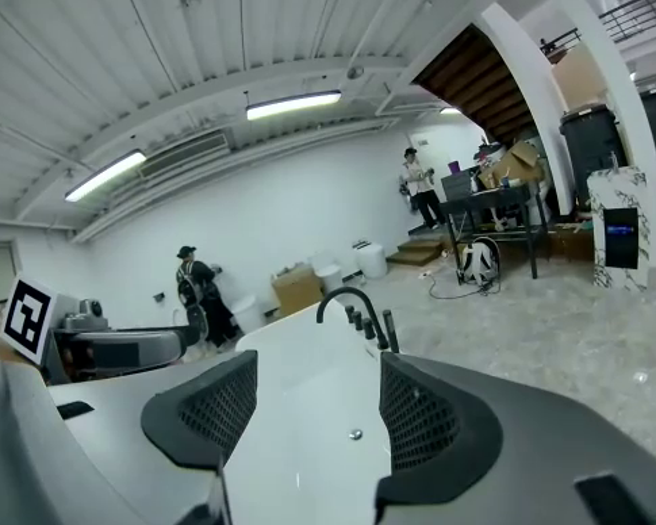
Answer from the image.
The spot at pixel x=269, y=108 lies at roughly 1.87 m from the camera.
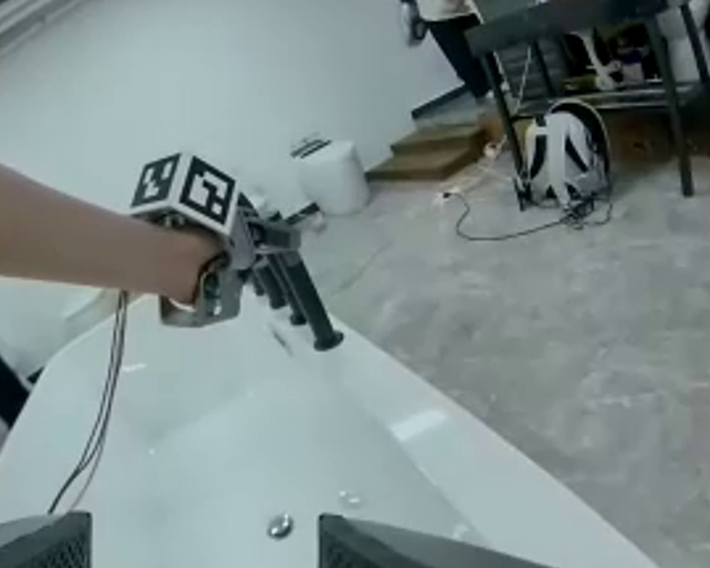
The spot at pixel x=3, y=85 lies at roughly 2.12 m from the camera.
